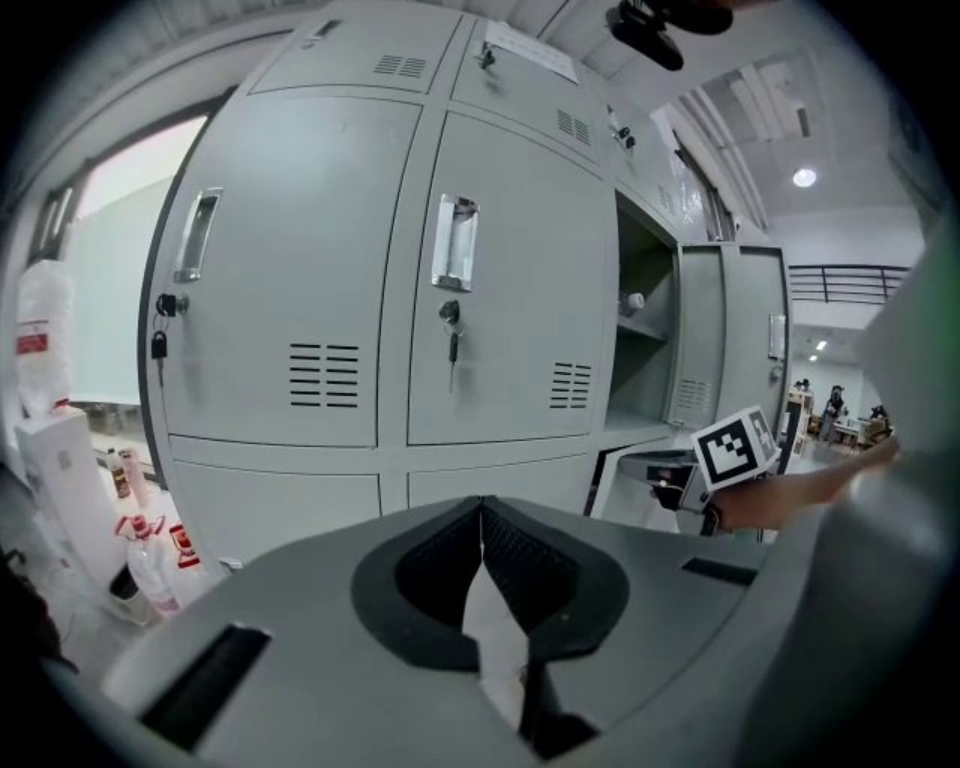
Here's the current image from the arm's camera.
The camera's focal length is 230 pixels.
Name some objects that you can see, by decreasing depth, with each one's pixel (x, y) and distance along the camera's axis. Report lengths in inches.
1. clear plastic bottle: [629, 305], 14.8 in
2. gray metal locker: [563, 483], 12.4 in
3. gray metal locker: [516, 231], 9.2 in

